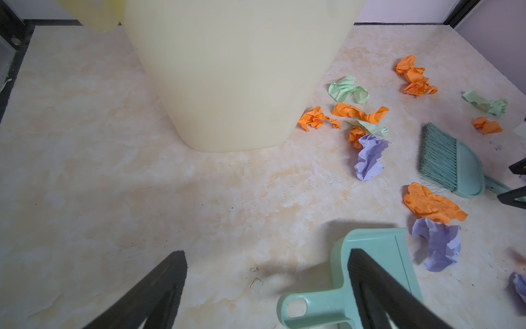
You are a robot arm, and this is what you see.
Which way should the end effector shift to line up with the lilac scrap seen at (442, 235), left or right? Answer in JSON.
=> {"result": "right"}
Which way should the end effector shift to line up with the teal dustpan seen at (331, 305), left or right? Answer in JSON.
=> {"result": "right"}
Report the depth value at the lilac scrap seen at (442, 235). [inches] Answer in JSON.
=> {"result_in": 10.0}
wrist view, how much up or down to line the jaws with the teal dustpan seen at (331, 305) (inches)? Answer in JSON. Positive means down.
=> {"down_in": 5.2}
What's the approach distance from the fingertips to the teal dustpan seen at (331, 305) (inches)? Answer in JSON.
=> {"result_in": 1.8}
